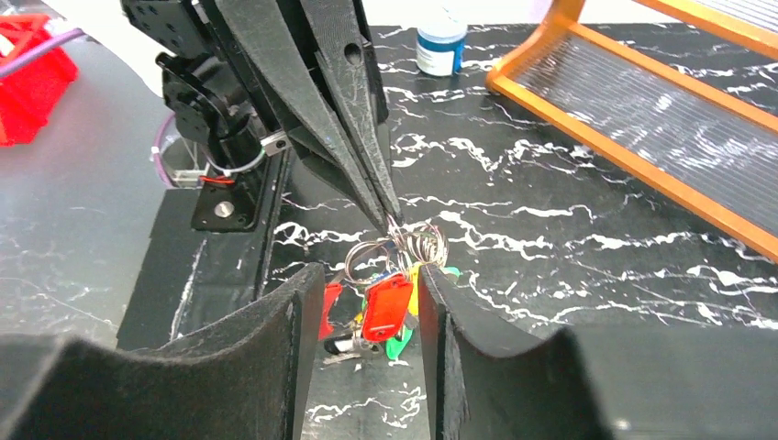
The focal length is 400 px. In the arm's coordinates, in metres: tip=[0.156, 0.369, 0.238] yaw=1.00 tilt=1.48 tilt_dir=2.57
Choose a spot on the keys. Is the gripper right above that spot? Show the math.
Keys: at (384, 306)
Spot straight below the gripper: (385, 395)
Gap right in the picture ≈ 0.004 m
Gap up in the picture ≈ 0.010 m
Picture right, in the arm's axes = (cos(yaw), sin(yaw)) = (cos(1.00), sin(1.00)) = (0.540, 0.841)
Picture up, in the arm's axes = (-sin(yaw), cos(yaw)) = (-0.841, 0.540)
Move = gap right × picture right + gap up × picture up = 0.004 × (0.540, 0.841) + 0.010 × (-0.841, 0.540) = (-0.006, 0.009) m
Target = tip + move = (0.156, 0.369) + (-0.006, 0.009) = (0.150, 0.378) m
Length of the move = √((-0.006)² + 0.009²) = 0.011 m
Lined up (within 0.02 m)? 0.011 < 0.02, so yes
